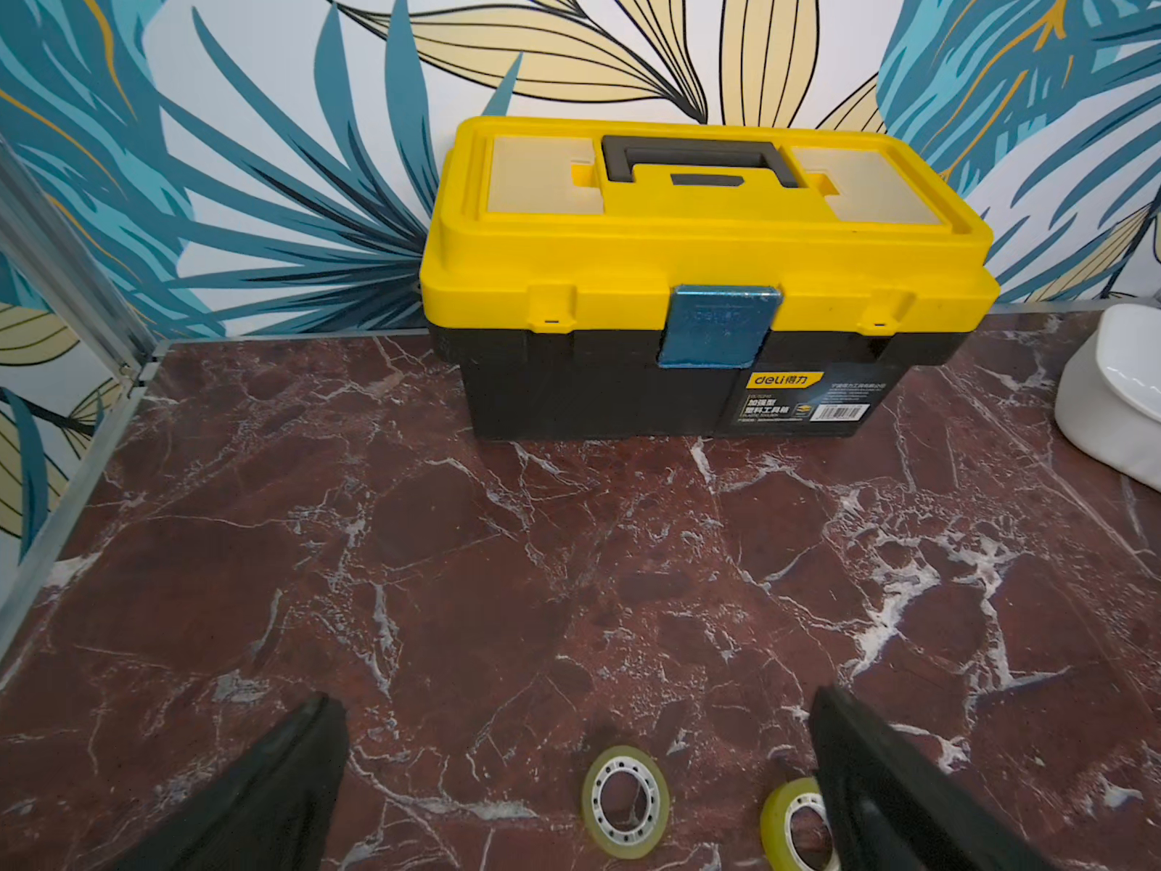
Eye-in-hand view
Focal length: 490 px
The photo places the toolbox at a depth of 0.285 metres.
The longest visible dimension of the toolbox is 0.346 metres.
